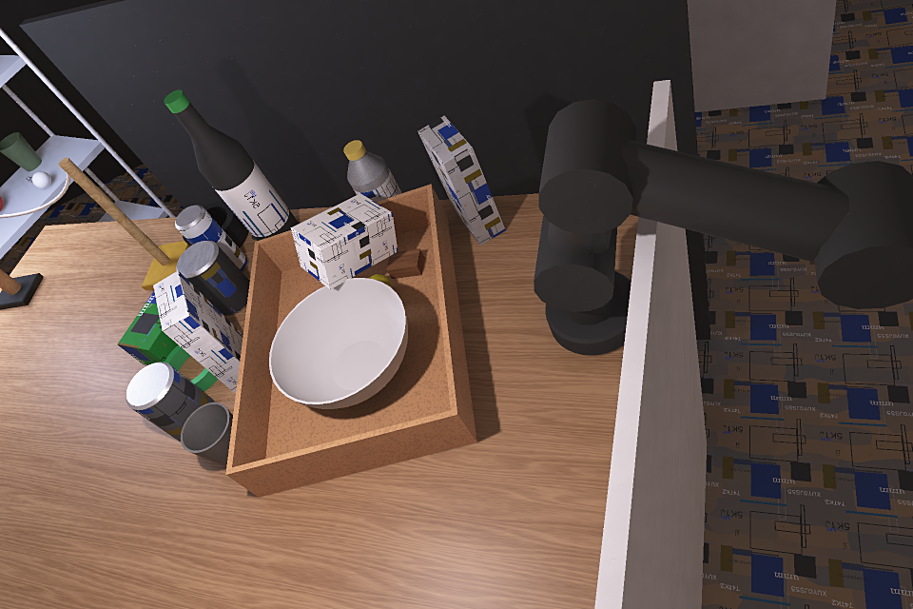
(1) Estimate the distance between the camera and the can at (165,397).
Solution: About 90.6cm
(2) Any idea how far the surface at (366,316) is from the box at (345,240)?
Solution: About 12.0cm
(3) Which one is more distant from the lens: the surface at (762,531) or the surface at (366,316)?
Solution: The surface at (762,531)
